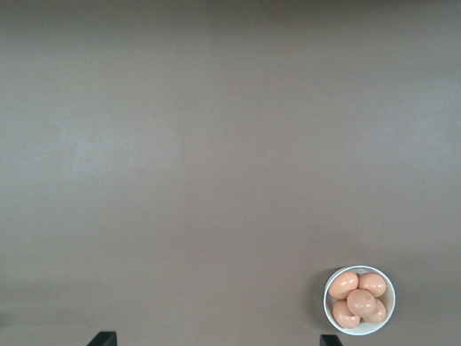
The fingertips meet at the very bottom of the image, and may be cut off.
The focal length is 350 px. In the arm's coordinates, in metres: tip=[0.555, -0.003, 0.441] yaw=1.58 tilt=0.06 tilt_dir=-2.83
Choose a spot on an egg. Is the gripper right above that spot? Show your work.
Egg: pixel (345, 283)
Going straight down, the gripper lands at: (239, 233)
Error right in the picture ≈ 0.174 m
Error up in the picture ≈ -0.079 m
Picture right, in the arm's axes = (cos(yaw), sin(yaw)) = (cos(1.58), sin(1.58)) = (-0.009, 1.000)
Picture up, in the arm's axes = (-sin(yaw), cos(yaw)) = (-1.000, -0.009)
Move = error right * picture right + error up * picture up = 0.174 * (-0.009, 1.000) + (-0.079) * (-1.000, -0.009) = (0.077, 0.175) m
Goal = tip + move = (0.555, -0.003) + (0.077, 0.175) = (0.632, 0.172) m
Length of the move = sqrt(0.077^2 + 0.175^2) = 0.191 m
Lined up (within 0.02 m)? 0.191 >= 0.02, so no
